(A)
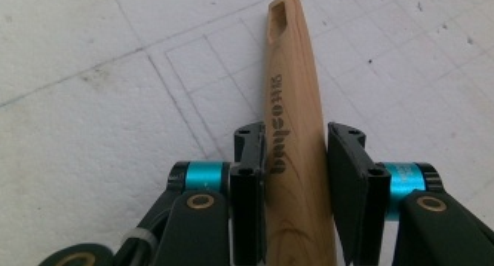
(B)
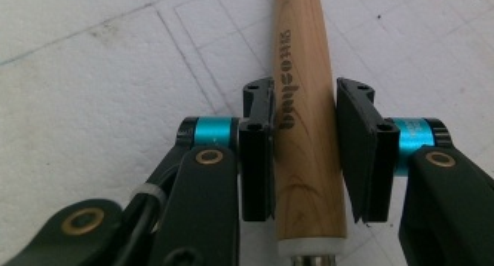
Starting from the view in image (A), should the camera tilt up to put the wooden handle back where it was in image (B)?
no

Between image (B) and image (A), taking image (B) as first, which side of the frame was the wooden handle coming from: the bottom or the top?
the top

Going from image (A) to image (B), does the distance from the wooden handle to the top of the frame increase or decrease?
decrease

